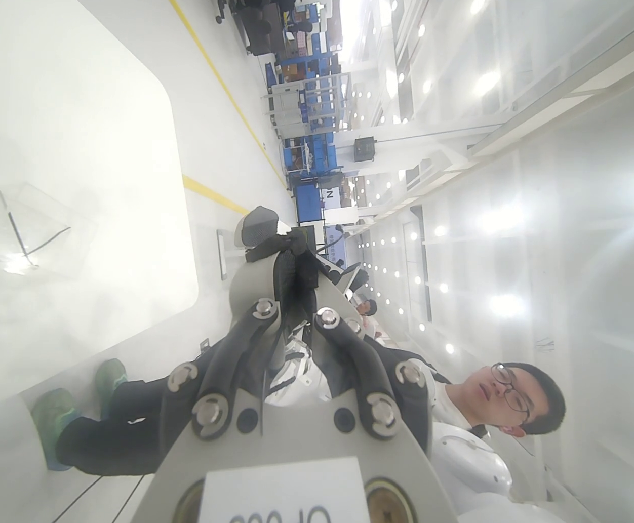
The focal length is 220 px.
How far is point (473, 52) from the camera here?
4.39 m

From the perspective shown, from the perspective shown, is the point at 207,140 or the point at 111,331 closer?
the point at 111,331

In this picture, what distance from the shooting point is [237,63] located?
304.8cm

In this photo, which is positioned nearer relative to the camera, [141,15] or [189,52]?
[141,15]

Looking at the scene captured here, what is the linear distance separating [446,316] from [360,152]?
175.81 inches

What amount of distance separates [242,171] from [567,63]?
4.82 m

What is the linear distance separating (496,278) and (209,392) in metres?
5.72

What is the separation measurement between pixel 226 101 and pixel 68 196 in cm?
293.0

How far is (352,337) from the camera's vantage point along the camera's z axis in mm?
86

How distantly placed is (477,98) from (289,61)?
12.305 feet

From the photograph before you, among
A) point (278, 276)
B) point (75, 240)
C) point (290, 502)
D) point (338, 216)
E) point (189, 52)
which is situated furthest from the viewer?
point (338, 216)

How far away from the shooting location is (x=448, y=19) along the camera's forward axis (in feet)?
15.01

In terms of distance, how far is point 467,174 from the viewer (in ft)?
17.05

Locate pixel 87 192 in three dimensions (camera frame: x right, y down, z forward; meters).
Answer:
(-0.379, -0.115, 0.345)

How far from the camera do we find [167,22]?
5.271ft

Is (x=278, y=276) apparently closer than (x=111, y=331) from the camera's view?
Yes

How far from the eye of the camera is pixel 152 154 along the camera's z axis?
0.49 meters

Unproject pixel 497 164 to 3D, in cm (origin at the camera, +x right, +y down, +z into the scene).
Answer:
(343.8, -188.0, 459.7)

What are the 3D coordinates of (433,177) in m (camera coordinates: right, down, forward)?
(2.656, -1.942, 5.419)

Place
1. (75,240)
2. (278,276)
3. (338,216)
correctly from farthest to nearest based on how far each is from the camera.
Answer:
(338,216) > (75,240) > (278,276)

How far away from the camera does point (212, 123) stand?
2197 mm

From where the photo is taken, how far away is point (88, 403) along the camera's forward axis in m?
0.87

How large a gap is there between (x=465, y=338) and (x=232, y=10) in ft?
23.34
